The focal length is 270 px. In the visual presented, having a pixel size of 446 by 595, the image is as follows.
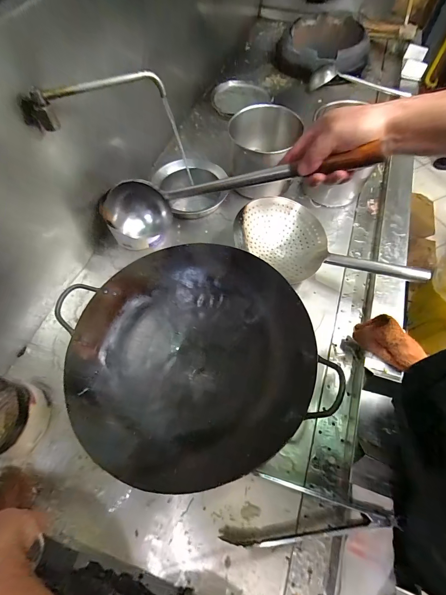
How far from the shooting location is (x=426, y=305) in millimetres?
1243

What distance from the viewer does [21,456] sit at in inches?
22.53

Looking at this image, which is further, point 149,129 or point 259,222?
point 149,129

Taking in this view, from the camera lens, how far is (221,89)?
1.203 m

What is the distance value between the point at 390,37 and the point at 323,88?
27.48 inches

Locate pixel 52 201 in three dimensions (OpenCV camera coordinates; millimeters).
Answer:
(-465, -263, 740)

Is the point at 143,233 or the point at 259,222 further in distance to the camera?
the point at 259,222

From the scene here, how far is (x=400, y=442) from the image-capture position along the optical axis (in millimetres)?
543

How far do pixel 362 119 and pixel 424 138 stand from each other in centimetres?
8.0

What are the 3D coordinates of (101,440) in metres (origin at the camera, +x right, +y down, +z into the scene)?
(-0.200, 0.235, 0.447)

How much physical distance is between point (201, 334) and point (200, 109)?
3.346ft

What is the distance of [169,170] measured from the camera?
0.929m

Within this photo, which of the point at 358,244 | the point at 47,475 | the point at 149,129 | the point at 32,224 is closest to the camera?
the point at 47,475

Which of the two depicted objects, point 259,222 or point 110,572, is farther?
point 259,222

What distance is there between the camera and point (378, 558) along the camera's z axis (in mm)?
468

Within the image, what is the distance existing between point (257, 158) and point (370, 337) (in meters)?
0.567

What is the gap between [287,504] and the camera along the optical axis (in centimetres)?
53.1

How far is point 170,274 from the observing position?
61.2cm

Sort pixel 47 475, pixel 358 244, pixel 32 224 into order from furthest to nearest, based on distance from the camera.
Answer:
pixel 358 244
pixel 32 224
pixel 47 475

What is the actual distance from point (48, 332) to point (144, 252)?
0.335 metres

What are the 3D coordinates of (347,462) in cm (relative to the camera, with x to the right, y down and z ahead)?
(25.9, 34.5, 56.8)

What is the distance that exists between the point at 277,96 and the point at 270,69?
236 mm

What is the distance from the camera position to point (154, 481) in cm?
41.1
